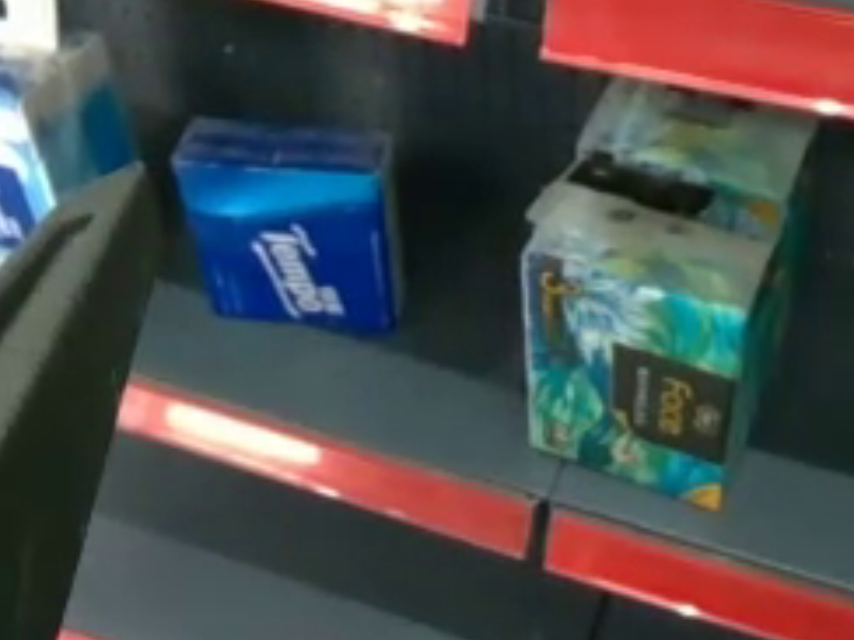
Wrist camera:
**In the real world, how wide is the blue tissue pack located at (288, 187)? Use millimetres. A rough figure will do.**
151mm

